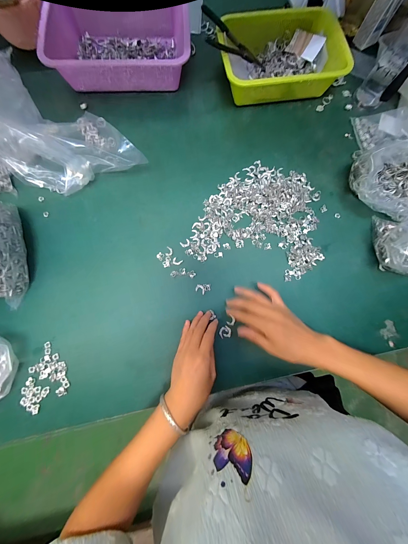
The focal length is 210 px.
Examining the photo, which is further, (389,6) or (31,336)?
(389,6)

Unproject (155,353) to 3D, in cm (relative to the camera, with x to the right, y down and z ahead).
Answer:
(-8.6, 14.4, 37.2)

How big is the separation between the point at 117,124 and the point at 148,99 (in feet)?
0.348

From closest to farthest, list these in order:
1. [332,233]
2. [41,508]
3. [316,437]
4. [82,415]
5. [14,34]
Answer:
[316,437]
[82,415]
[332,233]
[14,34]
[41,508]

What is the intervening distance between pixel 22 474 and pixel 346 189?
155.1 cm

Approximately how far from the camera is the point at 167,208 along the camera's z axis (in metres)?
0.427

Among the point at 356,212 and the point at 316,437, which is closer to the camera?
the point at 316,437

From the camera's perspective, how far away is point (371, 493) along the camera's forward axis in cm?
16.4

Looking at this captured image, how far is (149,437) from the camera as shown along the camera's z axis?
291 mm

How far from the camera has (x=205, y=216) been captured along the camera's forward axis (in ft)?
1.382

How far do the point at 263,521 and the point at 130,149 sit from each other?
1.794ft

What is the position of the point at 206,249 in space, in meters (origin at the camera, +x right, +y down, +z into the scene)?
(0.005, -0.046, 0.408)

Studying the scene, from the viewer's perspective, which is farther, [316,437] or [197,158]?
[197,158]

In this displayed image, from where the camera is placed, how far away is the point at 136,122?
451 mm

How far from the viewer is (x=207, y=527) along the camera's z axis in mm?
164

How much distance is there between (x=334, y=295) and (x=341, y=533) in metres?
0.327

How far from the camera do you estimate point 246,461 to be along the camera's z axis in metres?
0.190

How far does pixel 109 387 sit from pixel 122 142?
0.469 meters

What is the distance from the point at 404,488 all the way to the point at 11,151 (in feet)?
2.178

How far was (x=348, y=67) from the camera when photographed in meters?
0.421

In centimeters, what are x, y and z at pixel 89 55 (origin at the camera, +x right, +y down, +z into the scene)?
(-27.1, -51.3, 47.6)

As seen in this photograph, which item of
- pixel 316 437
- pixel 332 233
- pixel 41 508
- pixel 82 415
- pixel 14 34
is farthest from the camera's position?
pixel 41 508

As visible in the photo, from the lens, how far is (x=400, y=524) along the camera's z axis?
14.8 cm
